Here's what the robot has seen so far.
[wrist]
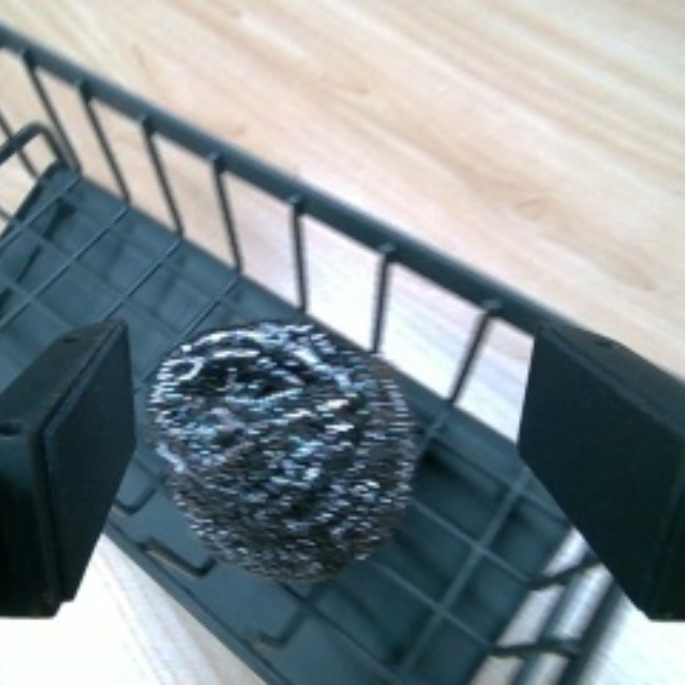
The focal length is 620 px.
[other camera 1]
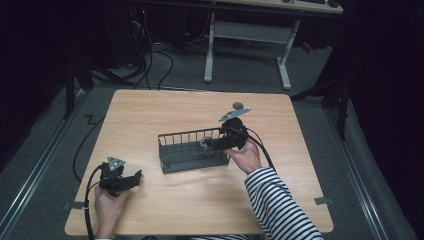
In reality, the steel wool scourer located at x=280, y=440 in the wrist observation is 2 inches wide.
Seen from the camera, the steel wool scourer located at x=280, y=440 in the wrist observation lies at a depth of 5 inches.
